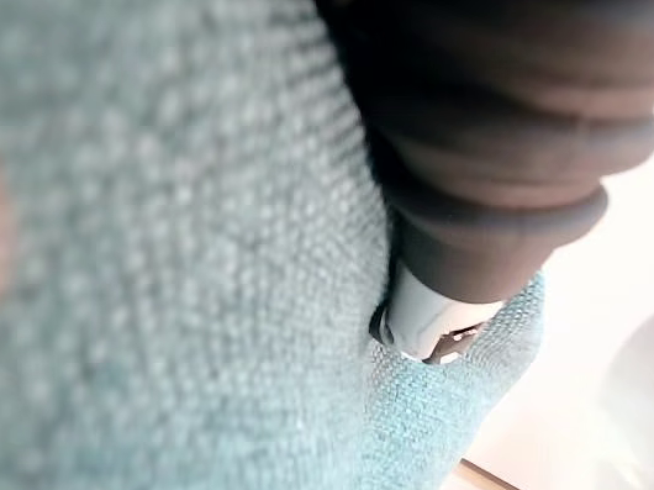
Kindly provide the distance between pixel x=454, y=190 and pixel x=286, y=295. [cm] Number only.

4.3

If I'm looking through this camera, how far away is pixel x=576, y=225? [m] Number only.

0.067

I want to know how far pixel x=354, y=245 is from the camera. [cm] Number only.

8.6

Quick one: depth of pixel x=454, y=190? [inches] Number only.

2.6

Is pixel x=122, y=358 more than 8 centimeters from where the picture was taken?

Nope

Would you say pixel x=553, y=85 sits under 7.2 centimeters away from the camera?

Yep

